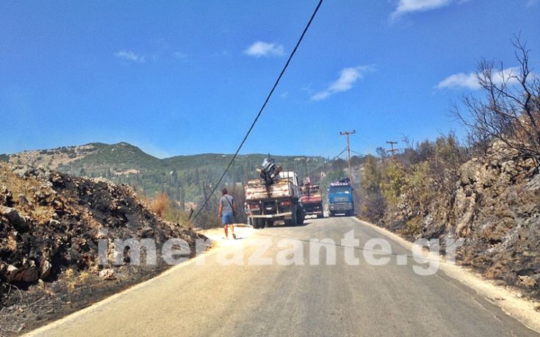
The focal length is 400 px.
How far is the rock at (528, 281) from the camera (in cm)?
658.2
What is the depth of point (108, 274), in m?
7.27
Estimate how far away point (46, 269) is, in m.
6.19
